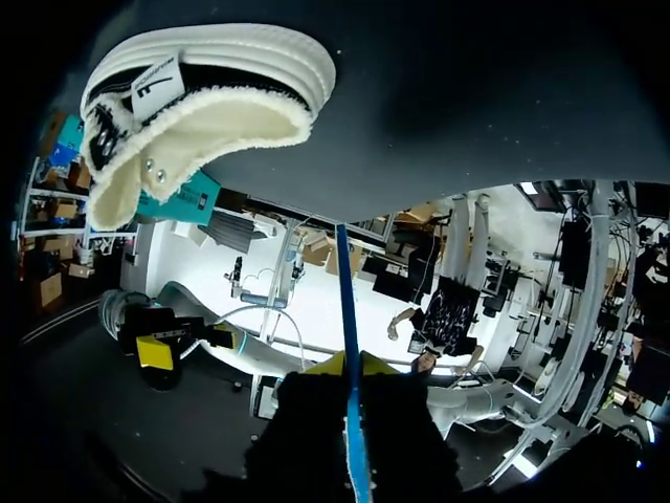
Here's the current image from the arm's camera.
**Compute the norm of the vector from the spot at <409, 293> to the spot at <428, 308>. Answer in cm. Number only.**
109.6

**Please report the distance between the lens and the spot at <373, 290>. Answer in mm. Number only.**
3199

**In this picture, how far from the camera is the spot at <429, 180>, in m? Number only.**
0.216

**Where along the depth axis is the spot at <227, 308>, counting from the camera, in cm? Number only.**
314.7

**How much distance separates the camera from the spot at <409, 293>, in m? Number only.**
2.871

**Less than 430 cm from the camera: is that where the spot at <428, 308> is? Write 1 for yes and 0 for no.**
1

